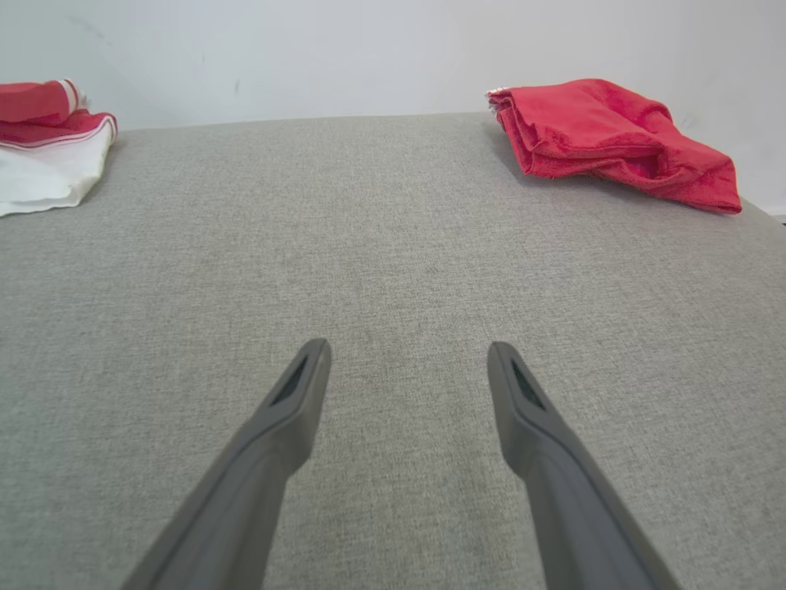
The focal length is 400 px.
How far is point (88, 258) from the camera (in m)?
0.203
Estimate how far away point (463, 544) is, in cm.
12.5
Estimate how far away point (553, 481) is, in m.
0.070
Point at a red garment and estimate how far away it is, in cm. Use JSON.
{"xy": [587, 128], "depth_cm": 26.4}
